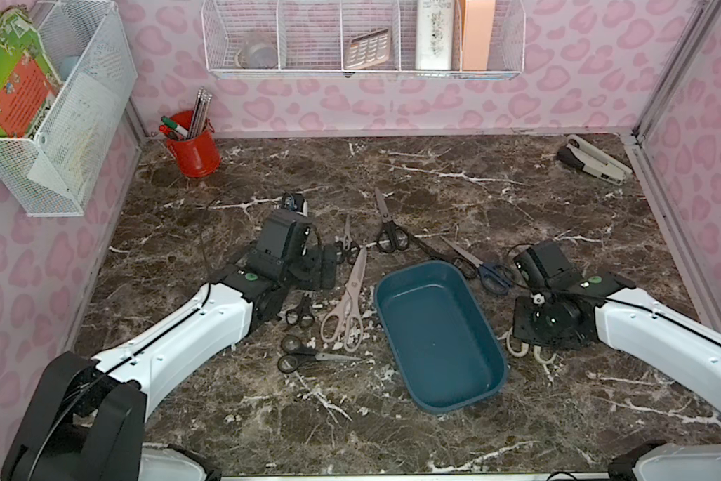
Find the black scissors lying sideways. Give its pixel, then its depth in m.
(288, 361), 0.891 m
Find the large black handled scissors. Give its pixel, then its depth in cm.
(392, 237), 104.7 cm
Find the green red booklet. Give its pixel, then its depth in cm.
(7, 86), 73.5 cm
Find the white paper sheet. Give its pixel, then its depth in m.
(90, 116), 0.887 m
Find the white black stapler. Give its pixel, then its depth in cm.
(593, 160), 115.0 cm
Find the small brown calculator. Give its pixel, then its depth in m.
(373, 47), 0.963 m
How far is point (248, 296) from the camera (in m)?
0.610
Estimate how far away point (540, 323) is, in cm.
75.8
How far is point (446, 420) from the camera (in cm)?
83.5
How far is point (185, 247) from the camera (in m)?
1.045
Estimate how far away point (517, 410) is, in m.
0.841
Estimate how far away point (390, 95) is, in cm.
118.9
